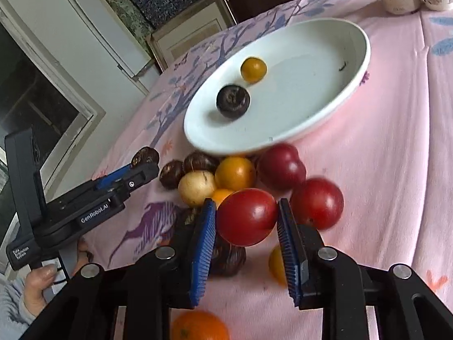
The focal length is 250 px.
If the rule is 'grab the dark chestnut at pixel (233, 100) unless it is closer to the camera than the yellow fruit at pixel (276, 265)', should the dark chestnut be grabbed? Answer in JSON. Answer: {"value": "yes"}
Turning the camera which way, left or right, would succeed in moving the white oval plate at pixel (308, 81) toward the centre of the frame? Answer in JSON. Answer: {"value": "right"}
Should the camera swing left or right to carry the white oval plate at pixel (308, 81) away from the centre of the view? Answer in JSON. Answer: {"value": "left"}
